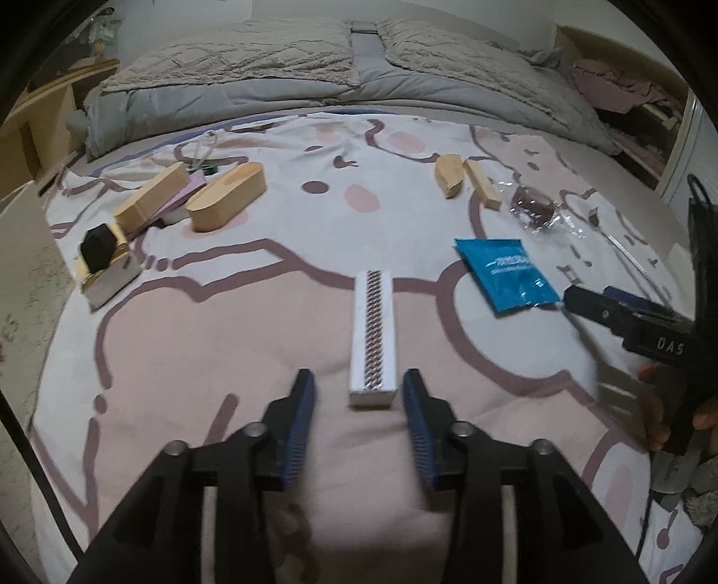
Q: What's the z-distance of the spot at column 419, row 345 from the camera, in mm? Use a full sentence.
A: Seen from the camera, the spot at column 419, row 345 lies at a depth of 136 millimetres.
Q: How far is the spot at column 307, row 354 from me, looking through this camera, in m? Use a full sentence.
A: The spot at column 307, row 354 appears at a camera distance of 0.131 metres.
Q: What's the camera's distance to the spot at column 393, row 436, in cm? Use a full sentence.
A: In camera coordinates, the spot at column 393, row 436 has a depth of 10.5 centimetres.
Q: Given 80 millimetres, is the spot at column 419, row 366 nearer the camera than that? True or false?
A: false
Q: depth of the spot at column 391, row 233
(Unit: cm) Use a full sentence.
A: Relative to the camera, the spot at column 391, row 233 sits at a depth of 19.3 centimetres.
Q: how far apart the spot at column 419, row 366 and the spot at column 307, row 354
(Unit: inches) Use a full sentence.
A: The spot at column 419, row 366 and the spot at column 307, row 354 sit about 2.1 inches from each other.
